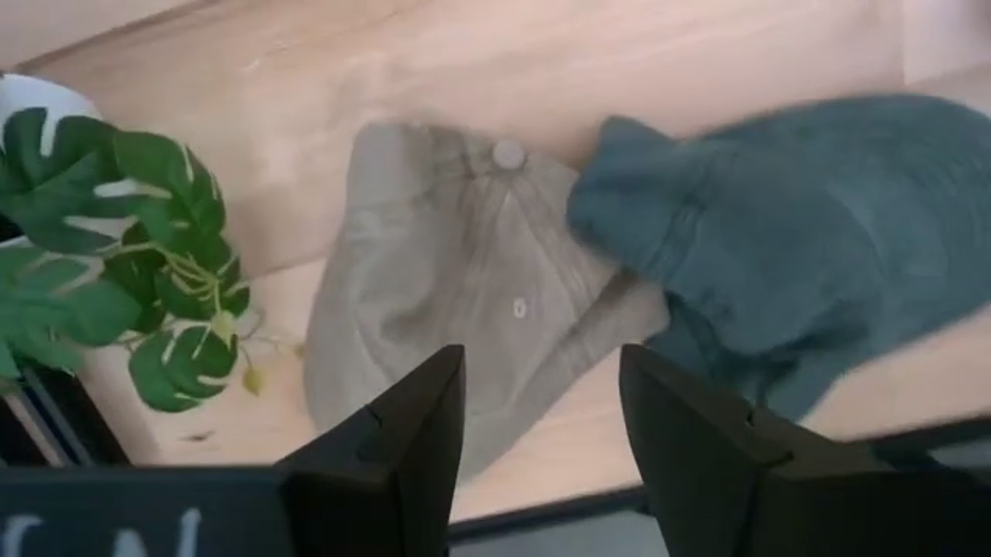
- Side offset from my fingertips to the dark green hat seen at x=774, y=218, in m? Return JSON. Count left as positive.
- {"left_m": -0.109}
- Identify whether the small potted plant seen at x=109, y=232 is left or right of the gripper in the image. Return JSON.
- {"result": "left"}
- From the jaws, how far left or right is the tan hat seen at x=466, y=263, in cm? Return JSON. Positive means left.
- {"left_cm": 2.7}
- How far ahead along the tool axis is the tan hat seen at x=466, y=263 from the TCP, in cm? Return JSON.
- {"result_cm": 13.8}
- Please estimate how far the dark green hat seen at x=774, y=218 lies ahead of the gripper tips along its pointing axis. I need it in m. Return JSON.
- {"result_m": 0.117}
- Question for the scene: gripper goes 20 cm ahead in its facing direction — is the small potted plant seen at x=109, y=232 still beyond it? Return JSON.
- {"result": false}
